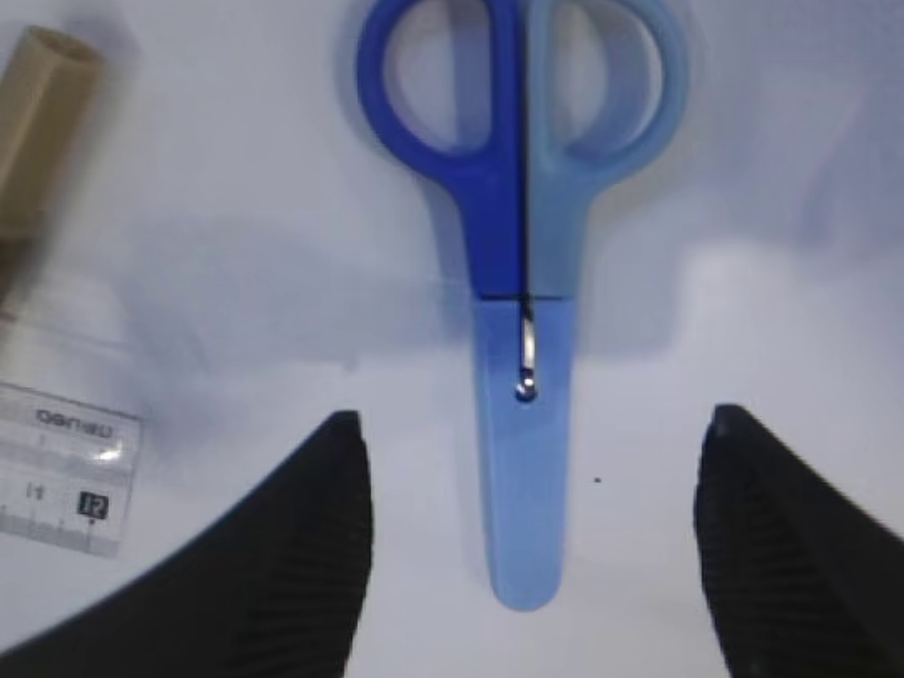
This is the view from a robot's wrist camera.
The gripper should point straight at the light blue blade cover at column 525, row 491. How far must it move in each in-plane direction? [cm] 0.1 cm to the left / 3.3 cm down
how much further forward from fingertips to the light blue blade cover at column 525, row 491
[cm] approximately 2.5 cm
